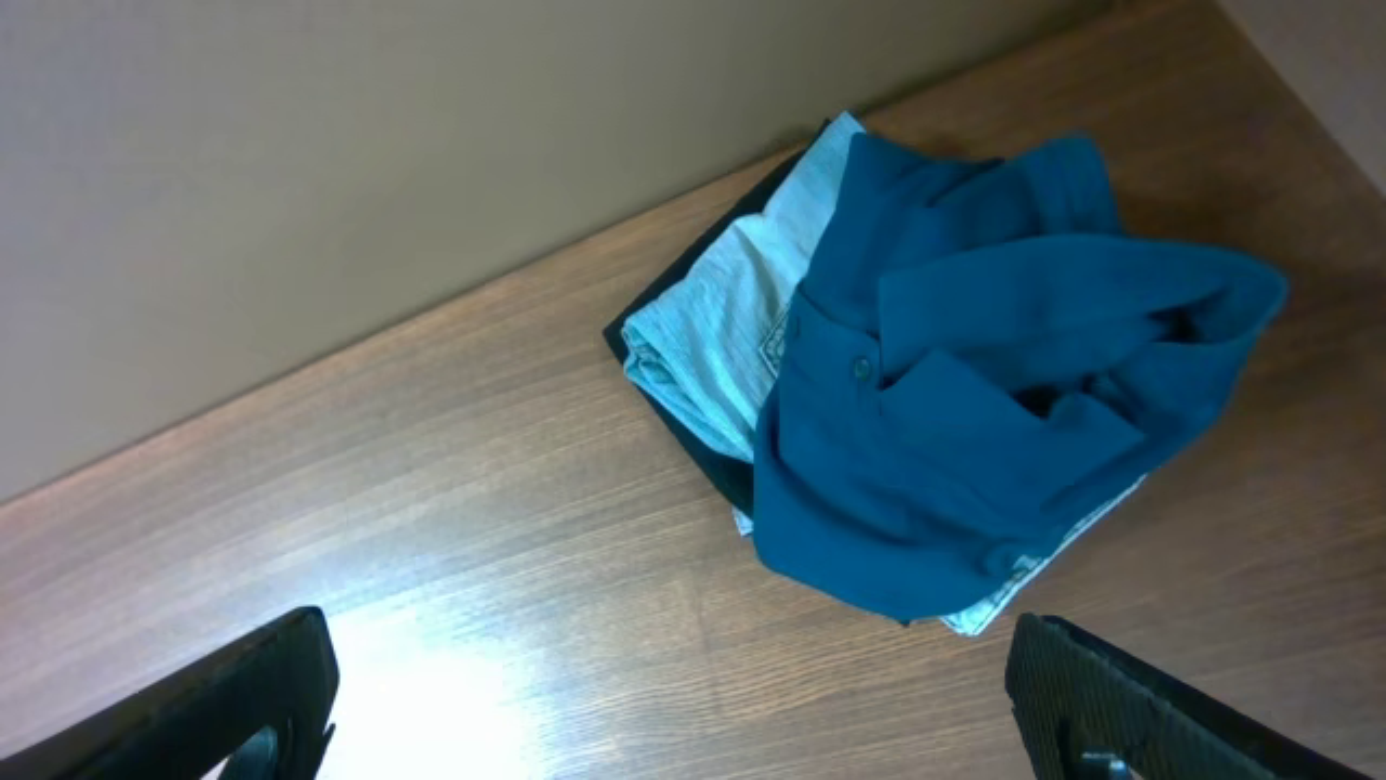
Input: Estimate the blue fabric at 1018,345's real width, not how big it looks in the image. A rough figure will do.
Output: 20 cm
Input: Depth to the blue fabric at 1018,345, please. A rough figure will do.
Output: 32 cm
